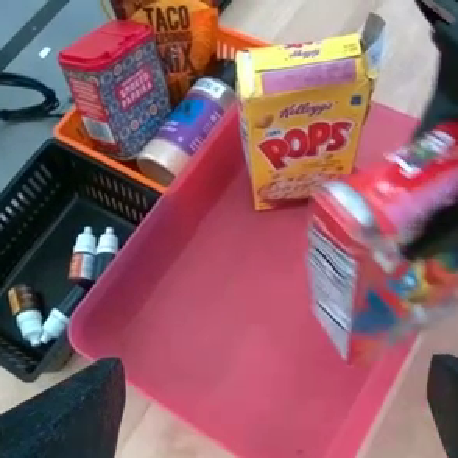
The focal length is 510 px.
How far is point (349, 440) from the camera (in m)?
0.31
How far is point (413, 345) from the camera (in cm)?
31.9
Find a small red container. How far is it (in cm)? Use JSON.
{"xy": [112, 91], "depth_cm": 35.6}
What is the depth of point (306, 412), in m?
0.34
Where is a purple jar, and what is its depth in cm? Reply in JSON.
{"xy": [187, 128], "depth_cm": 37.8}
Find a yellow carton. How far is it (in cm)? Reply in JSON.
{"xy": [302, 120], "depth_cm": 30.9}
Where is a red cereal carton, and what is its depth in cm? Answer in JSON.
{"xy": [394, 236], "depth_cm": 18.5}
